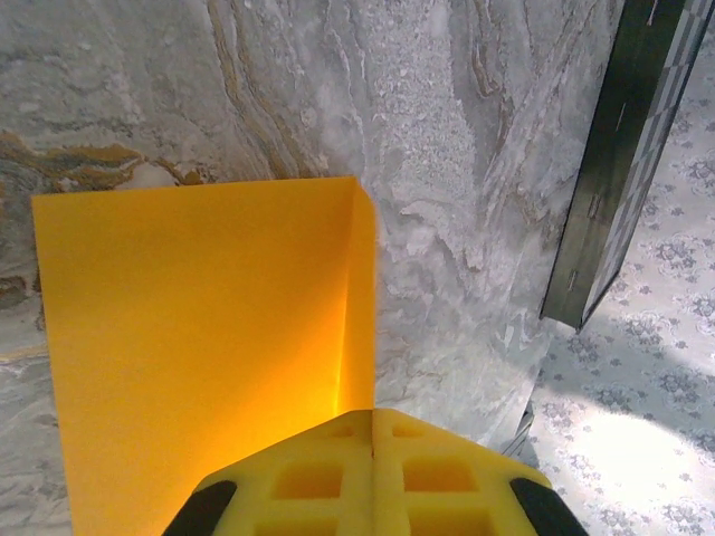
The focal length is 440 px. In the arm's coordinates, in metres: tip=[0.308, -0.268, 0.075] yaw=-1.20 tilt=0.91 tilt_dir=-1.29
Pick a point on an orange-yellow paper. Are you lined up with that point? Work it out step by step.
Orange-yellow paper: pixel (209, 309)
Going straight down, the gripper lands at: (213, 333)
Gap right in the picture ≈ 0.001 m
Gap up in the picture ≈ 0.008 m
Picture right, in the arm's axes = (cos(yaw), sin(yaw)) = (cos(-1.20), sin(-1.20)) = (0.362, -0.932)
Picture up, in the arm's axes = (-sin(yaw), cos(yaw)) = (0.932, 0.362)
Move = gap right × picture right + gap up × picture up = 0.001 × (0.362, -0.932) + 0.008 × (0.932, 0.362) = (0.008, 0.002) m
New position = tip + move = (0.308, -0.268) + (0.008, 0.002) = (0.316, -0.266) m
Distance to move = √(0.008² + 0.002²) = 0.008 m
Lined up (within 0.02 m)? 0.008 < 0.02, so yes
